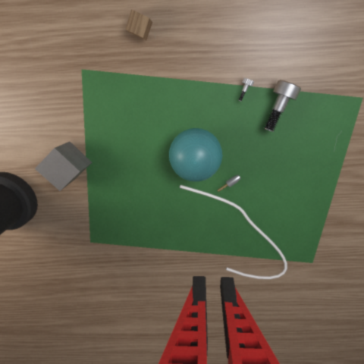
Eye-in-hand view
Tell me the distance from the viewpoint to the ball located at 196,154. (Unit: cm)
30.6 cm
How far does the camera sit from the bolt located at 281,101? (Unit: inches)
12.7 in
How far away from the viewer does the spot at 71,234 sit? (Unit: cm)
43.7 cm
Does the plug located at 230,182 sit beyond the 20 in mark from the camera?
no
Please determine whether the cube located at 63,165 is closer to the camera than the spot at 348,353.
yes
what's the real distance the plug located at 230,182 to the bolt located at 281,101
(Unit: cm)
12.6 cm
